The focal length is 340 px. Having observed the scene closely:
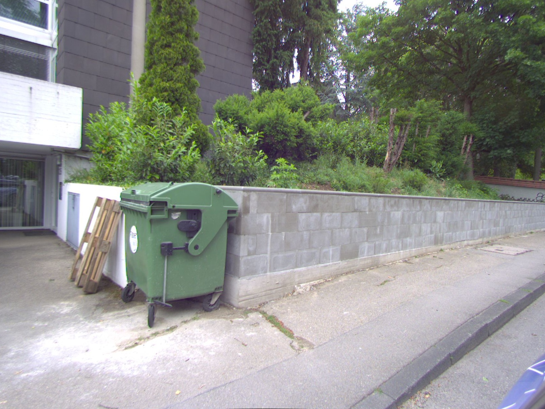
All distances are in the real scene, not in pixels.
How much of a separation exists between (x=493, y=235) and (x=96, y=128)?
11171 mm

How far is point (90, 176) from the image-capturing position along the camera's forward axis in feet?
23.7

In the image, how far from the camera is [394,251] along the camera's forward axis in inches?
255

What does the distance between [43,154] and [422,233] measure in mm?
10116

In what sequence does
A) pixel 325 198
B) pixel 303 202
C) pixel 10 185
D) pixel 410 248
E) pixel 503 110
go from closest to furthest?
pixel 303 202
pixel 325 198
pixel 410 248
pixel 10 185
pixel 503 110

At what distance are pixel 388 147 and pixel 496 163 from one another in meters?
16.0

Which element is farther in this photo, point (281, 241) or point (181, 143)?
point (181, 143)

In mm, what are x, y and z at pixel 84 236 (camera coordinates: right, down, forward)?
(-2732, 445, 4874)

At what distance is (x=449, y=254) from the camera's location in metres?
7.33

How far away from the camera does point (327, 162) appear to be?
8959 mm

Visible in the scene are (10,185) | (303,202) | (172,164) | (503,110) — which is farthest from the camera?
(503,110)

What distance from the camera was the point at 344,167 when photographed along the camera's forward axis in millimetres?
9267

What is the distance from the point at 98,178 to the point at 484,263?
810 centimetres

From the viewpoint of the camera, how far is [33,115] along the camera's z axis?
704 cm

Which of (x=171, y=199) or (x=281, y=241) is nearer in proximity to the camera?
(x=171, y=199)

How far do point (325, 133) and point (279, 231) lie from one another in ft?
21.5

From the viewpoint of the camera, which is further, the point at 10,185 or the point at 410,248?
the point at 10,185

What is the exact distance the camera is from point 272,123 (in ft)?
22.6

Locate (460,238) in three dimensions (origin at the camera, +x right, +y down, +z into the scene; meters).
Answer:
(4.74, 0.83, 8.61)

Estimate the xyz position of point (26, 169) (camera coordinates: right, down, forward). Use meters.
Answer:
(-6.91, -0.94, 9.39)

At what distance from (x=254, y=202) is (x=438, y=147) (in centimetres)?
1086

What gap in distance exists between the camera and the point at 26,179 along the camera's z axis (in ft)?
30.9

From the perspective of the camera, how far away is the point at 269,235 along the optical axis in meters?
4.35
